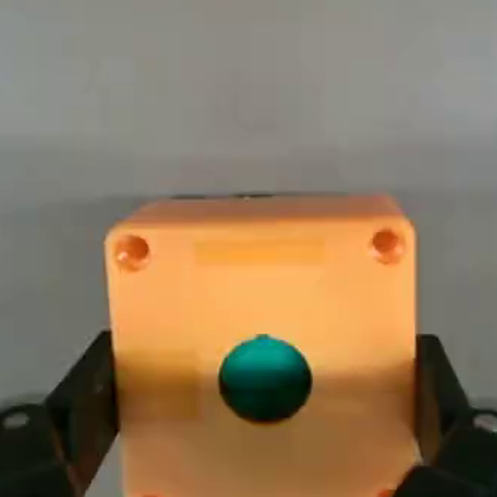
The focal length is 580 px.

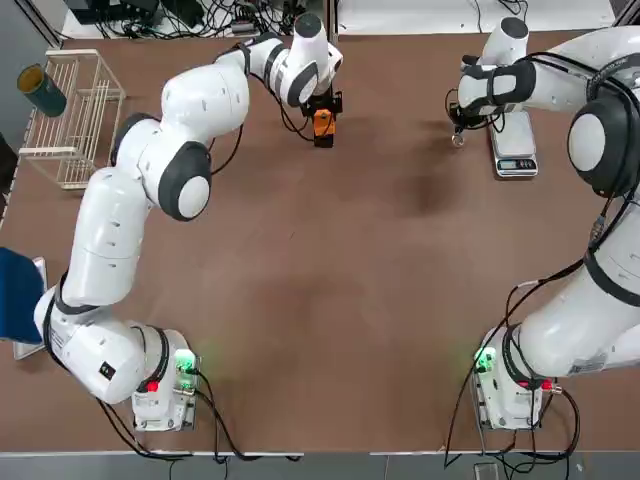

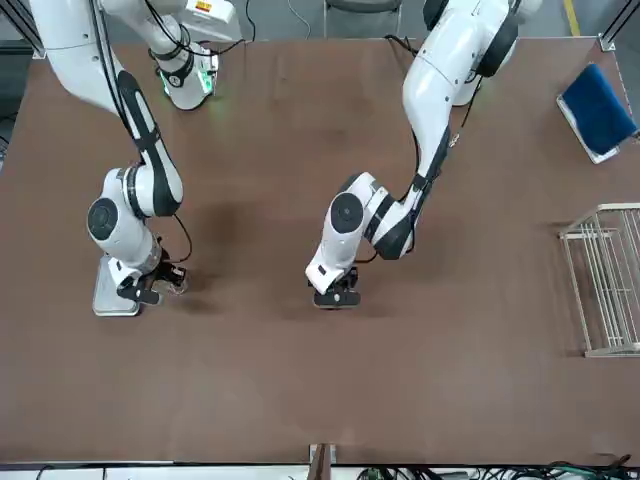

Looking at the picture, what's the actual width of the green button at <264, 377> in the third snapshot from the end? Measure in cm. About 2.2cm
